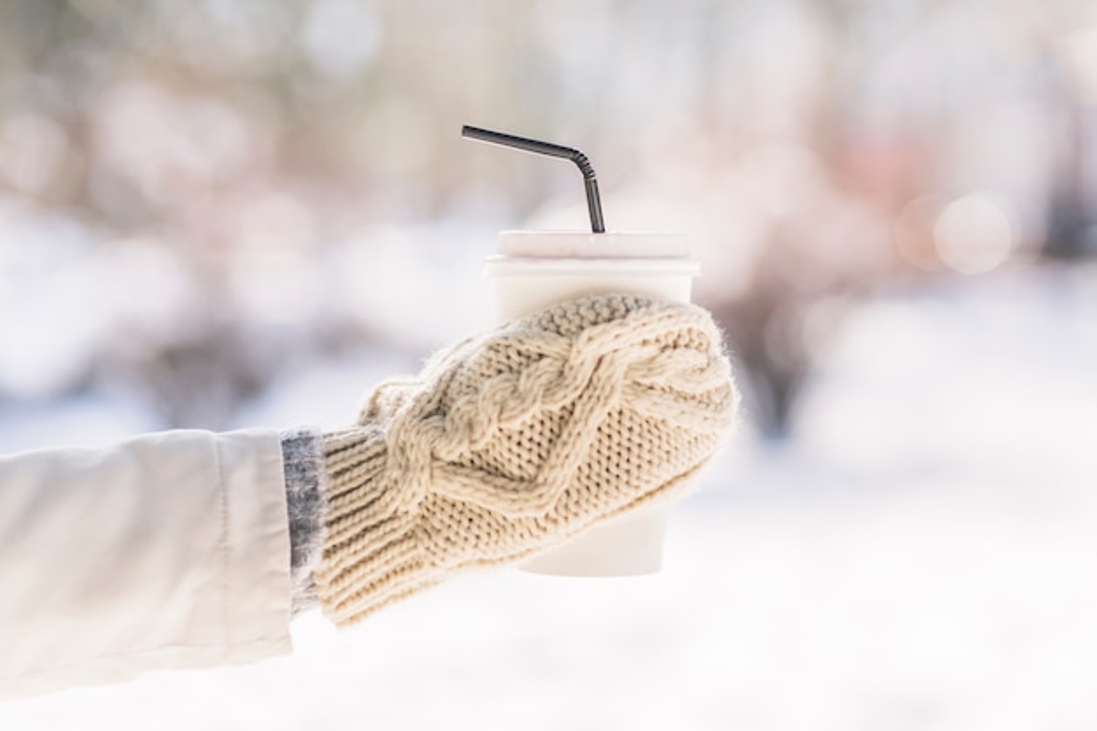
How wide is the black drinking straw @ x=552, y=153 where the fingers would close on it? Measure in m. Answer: I'd put it at 0.006 m.
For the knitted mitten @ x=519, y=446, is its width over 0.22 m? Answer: No
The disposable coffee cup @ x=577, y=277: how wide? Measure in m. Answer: Roughly 0.081 m.
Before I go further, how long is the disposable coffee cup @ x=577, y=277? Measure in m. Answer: Somewhere around 0.146 m.
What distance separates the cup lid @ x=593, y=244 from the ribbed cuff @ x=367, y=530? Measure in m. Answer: roughly 0.154 m
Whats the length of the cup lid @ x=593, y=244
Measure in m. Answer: It measures roughly 0.079 m.
